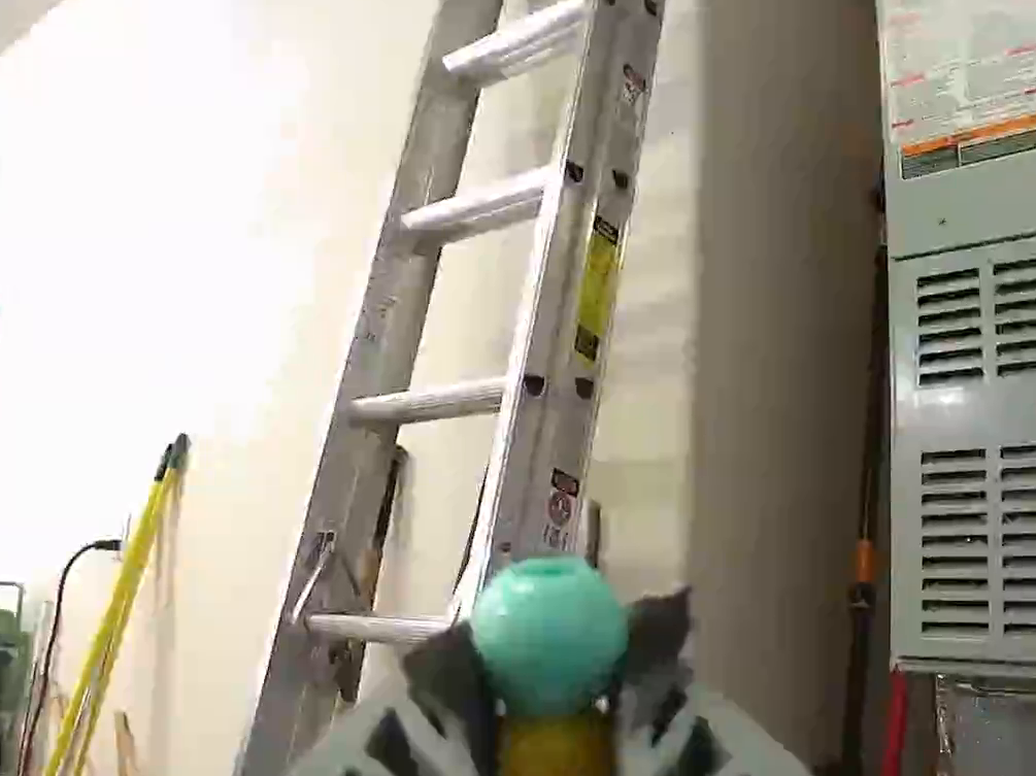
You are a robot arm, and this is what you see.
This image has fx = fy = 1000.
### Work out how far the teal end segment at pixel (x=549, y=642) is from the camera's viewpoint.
~96 millimetres

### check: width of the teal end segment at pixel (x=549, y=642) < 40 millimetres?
yes

